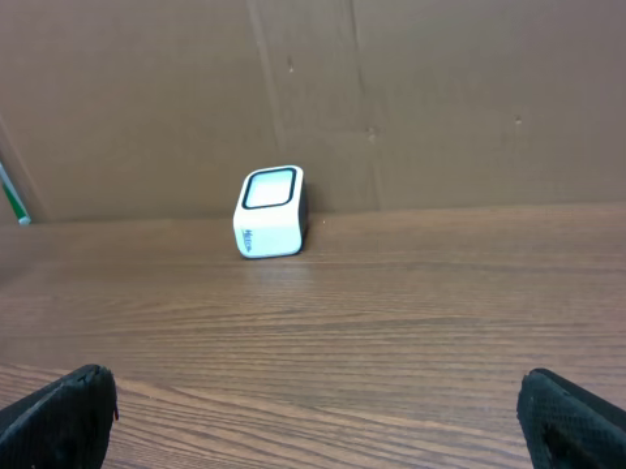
> Depth reading at the point at (x=376, y=50)?
55.2 cm
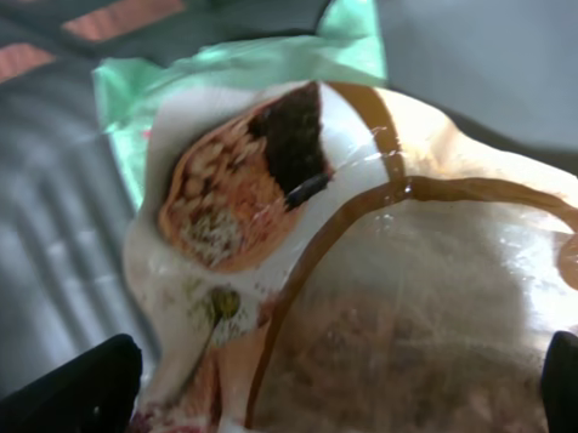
> Depth reading at the point at (x=566, y=36)?
10.9 cm
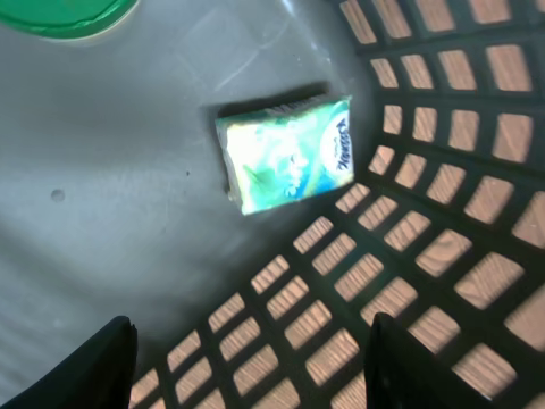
> Depth reading at the point at (x=234, y=381)?
18.9 cm
